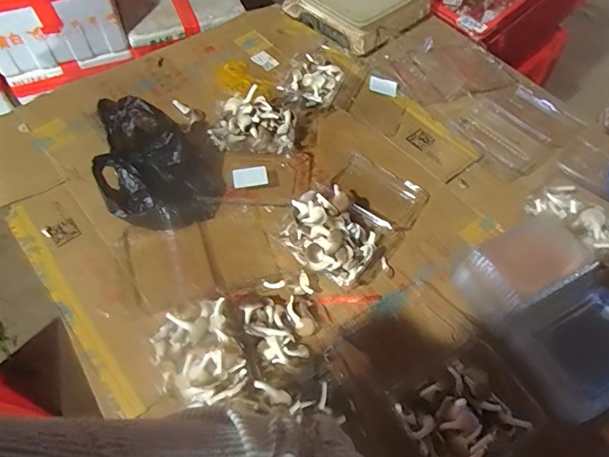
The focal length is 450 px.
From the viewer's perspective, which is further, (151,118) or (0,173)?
(0,173)

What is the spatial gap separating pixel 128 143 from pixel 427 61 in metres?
0.675

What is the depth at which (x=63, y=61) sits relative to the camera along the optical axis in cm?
160.0

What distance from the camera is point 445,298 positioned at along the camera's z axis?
73.1 centimetres

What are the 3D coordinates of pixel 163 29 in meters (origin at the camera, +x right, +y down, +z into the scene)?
(-0.514, -0.725, 1.660)

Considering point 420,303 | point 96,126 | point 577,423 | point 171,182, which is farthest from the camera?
point 96,126

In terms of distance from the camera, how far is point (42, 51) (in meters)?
1.546

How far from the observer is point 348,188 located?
855mm

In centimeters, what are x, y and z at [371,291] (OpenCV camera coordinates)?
(11.0, 10.3, 74.1)

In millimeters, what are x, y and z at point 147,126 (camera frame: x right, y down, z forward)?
(-264, -172, 766)

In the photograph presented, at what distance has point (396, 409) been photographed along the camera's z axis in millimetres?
593

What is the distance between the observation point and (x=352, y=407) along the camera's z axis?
0.639m

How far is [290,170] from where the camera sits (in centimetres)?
88.0

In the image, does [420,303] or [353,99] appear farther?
[353,99]

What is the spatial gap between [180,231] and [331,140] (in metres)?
0.351

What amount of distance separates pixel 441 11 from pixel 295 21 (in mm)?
368

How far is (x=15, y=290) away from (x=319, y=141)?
1303 millimetres

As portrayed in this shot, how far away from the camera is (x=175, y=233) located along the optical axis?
788mm

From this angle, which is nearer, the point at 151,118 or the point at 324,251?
the point at 324,251

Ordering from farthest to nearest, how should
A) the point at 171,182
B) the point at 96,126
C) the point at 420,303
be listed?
the point at 96,126
the point at 171,182
the point at 420,303

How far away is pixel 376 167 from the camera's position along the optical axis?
87.1 centimetres

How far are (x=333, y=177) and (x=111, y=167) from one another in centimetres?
39.5

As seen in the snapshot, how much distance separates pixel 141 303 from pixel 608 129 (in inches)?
36.90
